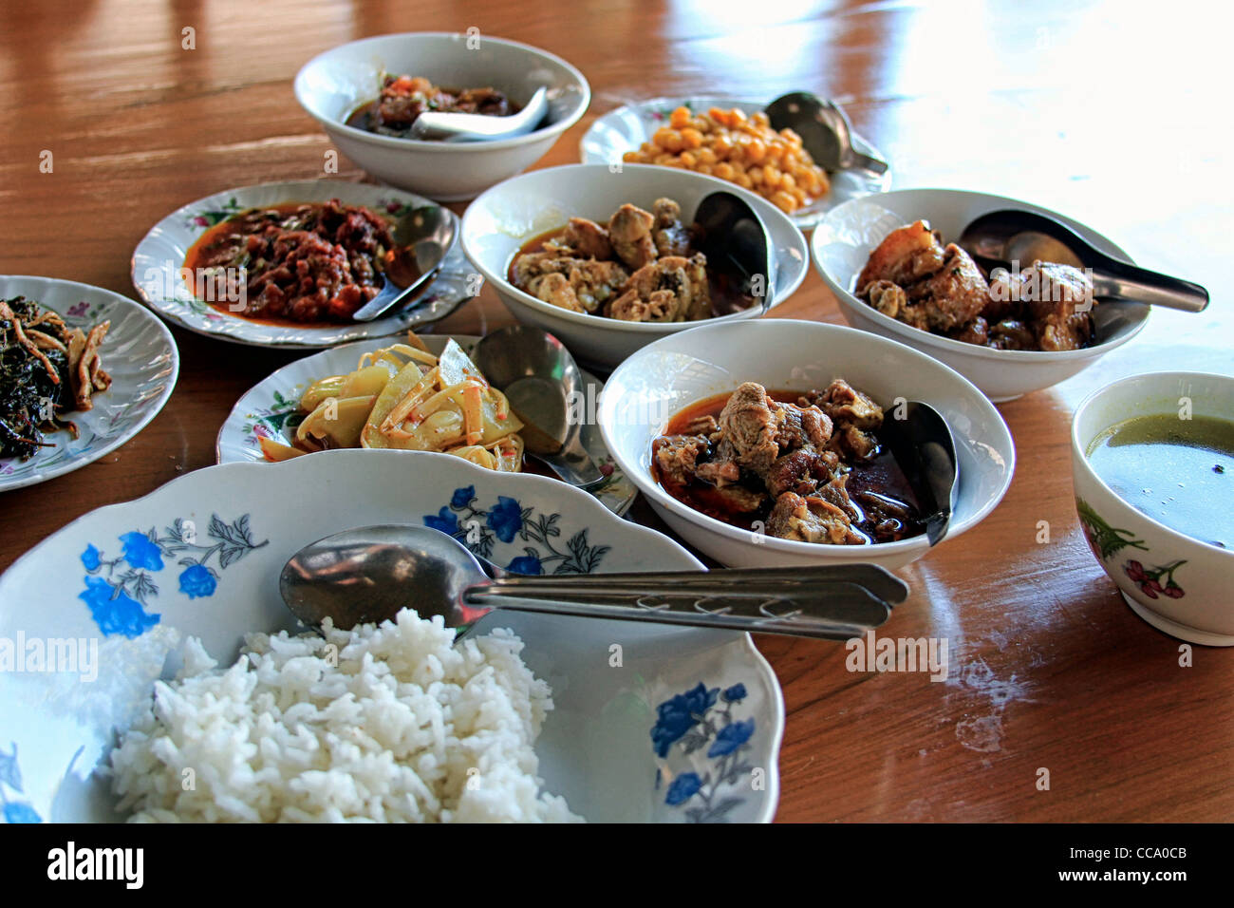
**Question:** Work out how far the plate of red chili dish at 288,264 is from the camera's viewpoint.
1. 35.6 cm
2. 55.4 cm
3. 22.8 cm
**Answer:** 2.

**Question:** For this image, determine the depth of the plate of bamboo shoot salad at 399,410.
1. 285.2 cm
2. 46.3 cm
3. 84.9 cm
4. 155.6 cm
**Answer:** 2.

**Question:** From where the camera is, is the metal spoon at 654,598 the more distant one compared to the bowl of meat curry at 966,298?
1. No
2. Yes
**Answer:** 1.

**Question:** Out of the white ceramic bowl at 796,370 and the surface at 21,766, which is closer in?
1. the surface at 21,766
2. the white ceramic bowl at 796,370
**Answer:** 1.

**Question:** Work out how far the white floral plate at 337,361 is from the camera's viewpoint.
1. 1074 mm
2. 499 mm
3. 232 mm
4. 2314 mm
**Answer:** 2.

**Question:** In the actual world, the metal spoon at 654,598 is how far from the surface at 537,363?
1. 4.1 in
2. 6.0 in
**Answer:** 2.

